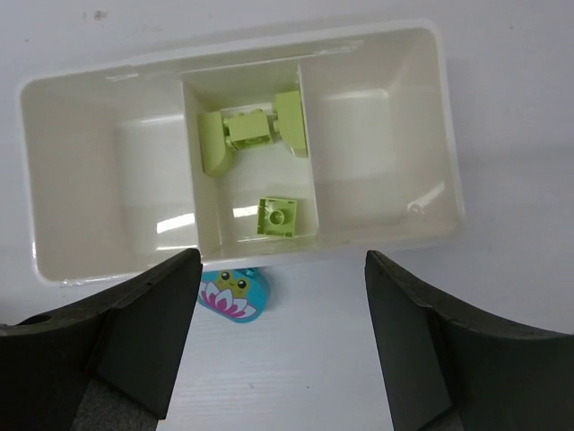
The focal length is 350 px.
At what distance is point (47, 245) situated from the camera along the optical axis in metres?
0.24

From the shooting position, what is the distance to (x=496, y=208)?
305 mm

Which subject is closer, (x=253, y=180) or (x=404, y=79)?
(x=404, y=79)

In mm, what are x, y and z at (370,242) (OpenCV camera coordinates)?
(47, 19, 220)

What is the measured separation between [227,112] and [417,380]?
0.28 metres

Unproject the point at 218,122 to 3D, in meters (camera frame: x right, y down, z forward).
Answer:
(-0.061, -0.072, 0.279)

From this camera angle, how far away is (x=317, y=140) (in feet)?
1.01

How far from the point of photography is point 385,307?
0.12m

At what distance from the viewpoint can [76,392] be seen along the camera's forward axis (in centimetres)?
6.8

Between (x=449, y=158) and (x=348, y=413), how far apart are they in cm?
23.6

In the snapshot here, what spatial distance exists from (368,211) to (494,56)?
0.578 ft

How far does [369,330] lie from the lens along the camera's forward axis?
310mm

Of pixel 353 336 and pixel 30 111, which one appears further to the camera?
pixel 353 336

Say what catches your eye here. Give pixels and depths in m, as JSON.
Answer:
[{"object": "white tray", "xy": [108, 75], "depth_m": 0.239}, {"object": "small square", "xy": [278, 216], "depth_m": 0.293}]

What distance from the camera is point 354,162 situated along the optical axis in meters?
0.31

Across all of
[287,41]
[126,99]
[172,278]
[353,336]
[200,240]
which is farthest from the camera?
[353,336]

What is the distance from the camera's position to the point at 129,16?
1.056ft

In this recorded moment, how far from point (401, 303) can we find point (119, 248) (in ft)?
0.93
